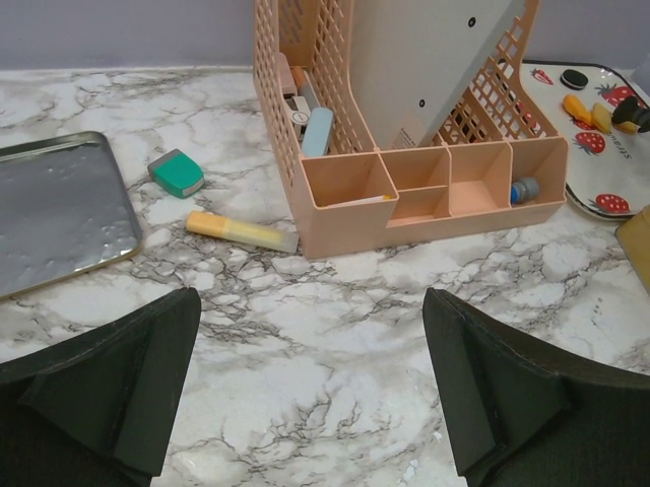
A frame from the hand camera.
Prompt: Would the green eraser be cut away before the middle if you cropped the photo bit by bit from its left side?
Options: no | yes
Response: yes

Prompt: Suppose you trimmed away the left half of the picture. Would most of the green eraser remain?
Options: no | yes
Response: no

